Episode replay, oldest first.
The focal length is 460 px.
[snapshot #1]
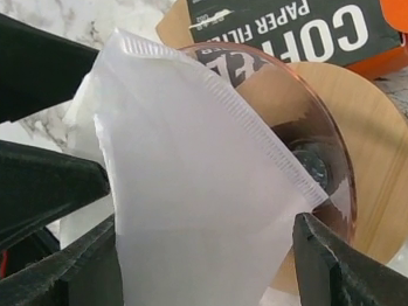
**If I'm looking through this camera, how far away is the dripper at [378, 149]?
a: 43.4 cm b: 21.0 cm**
b: 21.0 cm

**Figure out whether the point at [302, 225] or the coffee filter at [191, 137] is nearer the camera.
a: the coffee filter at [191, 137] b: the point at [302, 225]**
b: the point at [302, 225]

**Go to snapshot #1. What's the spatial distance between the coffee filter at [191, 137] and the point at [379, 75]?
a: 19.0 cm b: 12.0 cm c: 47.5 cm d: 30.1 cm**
a: 19.0 cm

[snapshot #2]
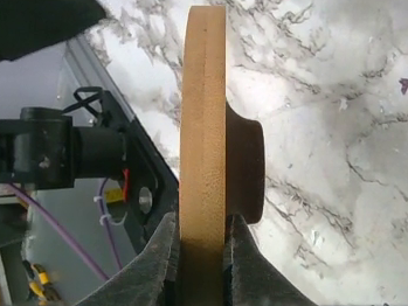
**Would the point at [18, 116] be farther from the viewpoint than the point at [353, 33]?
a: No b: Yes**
b: Yes

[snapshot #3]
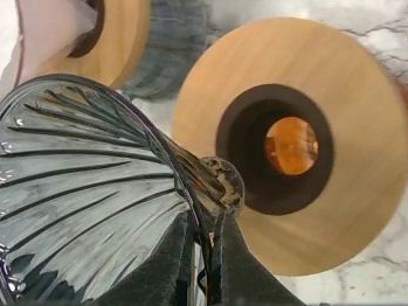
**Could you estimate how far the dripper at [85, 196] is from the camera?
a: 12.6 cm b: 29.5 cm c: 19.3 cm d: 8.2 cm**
c: 19.3 cm

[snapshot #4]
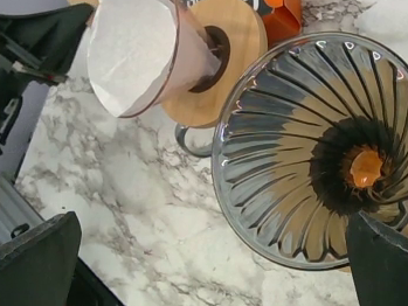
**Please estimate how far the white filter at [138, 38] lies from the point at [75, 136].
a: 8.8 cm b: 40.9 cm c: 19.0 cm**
b: 40.9 cm

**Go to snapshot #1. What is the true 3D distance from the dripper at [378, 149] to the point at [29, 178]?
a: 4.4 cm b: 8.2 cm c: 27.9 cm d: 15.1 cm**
d: 15.1 cm

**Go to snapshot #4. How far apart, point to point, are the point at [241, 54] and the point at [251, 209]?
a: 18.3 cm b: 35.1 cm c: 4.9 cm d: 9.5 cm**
a: 18.3 cm

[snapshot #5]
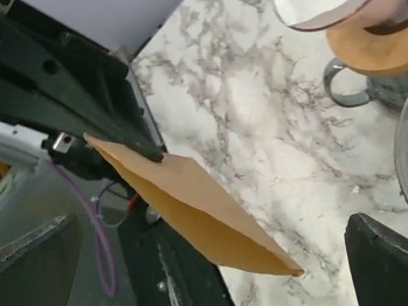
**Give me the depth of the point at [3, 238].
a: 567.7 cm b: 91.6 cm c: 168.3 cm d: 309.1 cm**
b: 91.6 cm

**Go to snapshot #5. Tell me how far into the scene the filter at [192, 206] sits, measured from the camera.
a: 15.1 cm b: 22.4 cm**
b: 22.4 cm

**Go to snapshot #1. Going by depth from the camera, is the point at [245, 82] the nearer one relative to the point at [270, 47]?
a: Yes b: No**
a: Yes

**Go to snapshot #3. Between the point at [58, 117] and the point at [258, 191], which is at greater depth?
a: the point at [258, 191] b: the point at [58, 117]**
a: the point at [258, 191]

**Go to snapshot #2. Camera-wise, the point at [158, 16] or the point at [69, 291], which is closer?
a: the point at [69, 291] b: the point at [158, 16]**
b: the point at [158, 16]

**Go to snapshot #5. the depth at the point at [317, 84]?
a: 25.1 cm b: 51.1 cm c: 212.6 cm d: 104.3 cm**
b: 51.1 cm

